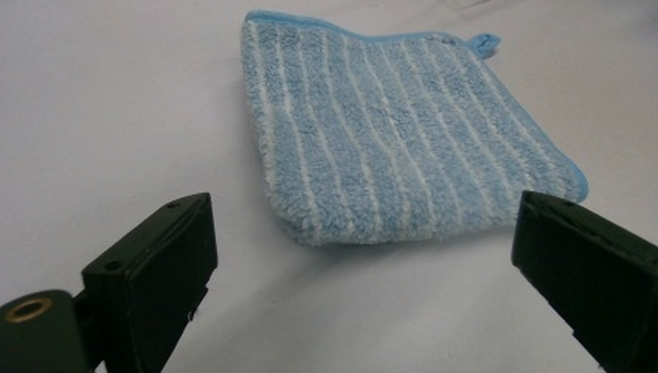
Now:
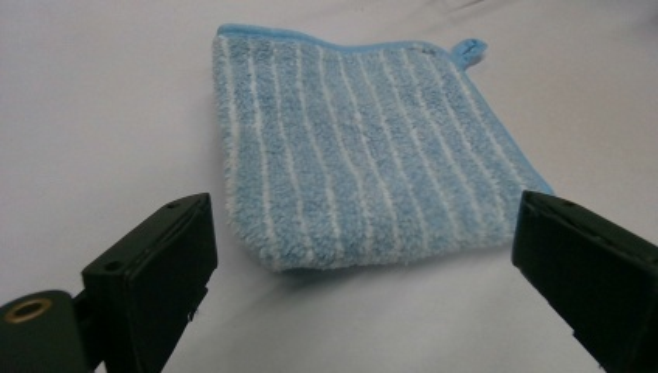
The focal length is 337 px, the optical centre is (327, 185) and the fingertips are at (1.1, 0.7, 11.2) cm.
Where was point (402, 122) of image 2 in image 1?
[428, 106]
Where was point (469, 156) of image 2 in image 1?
[495, 137]
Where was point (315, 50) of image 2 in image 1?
[340, 38]
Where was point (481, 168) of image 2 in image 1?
[509, 148]
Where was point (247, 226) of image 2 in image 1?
[289, 197]
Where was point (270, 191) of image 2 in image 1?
[308, 166]
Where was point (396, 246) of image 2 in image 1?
[432, 221]
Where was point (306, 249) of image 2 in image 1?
[347, 221]
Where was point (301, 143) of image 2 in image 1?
[332, 124]
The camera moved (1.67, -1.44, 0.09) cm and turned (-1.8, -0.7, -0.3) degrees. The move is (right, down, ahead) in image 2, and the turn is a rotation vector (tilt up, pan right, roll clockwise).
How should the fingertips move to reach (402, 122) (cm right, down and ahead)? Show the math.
In image 1: (428, 106)
Lens distortion: small
Corrected for the turn = (428, 106) rotated by (1.8, 0.7, 0.3) degrees = (434, 95)
Disparity in x = 434 - 402 = 32 px
Pixels from centre = 434 - 327 = 107 px
Depth = (focal length × move right - pixels from centre × move ahead) / disparity = (337 × 1.67 - 107 × 0.09) / 32 = (562.79 - 9.63) / 32 = 553.16 / 32 = 17.3 cm
Right of the camera = (x - centre x) × depth / focal length = (402 - 327) × 17.3 / 337 = 3.9 cm
Down from the camera = (y - centre y) × depth / focal length = (122 - 185) × 17.3 / 337 = -3.2 cm
From the fingertips = (right, down, depth) - fingertips = (3.9, -3.2, 17.3) - (1.1, 0.7, 11.2) = (2.8, -3.9, 6.1) cm
Would closing now pinch that exact spot? no
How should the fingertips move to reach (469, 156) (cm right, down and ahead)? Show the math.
In image 1: (495, 137)
Lens distortion: small
Corrected for the turn = (495, 137) rotated by (1.8, 0.7, 0.3) degrees = (501, 127)
Disparity in x = 501 - 469 = 32 px
Pixels from centre = 501 - 327 = 174 px
Depth = (focal length × move right - pixels from centre × move ahead) / disparity = (337 × 1.67 - 174 × 0.09) / 32 = (562.79 - 15.66) / 32 = 547.13 / 32 = 17.1 cm
Right of the camera = (x - centre x) × depth / focal length = (469 - 327) × 17.1 / 337 = 7.2 cm
Down from the camera = (y - centre y) × depth / focal length = (156 - 185) × 17.1 / 337 = -1.5 cm
From the fingertips = (right, down, depth) - fingertips = (7.2, -1.5, 17.1) - (1.1, 0.7, 11.2) = (6.1, -2.2, 5.9) cm
Would closing now pinch that exact spot? no
